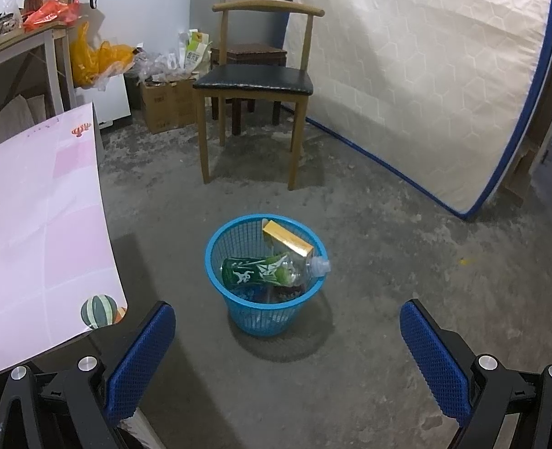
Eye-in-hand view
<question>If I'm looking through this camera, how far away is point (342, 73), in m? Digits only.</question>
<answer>1.261</answer>
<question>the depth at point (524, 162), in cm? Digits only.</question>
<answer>116.1</answer>
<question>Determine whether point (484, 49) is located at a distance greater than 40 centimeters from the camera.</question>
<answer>Yes</answer>
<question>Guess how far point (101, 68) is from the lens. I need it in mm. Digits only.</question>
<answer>1239</answer>
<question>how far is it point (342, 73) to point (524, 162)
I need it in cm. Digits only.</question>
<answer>122.3</answer>
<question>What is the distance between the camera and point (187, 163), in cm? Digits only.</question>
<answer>116.0</answer>
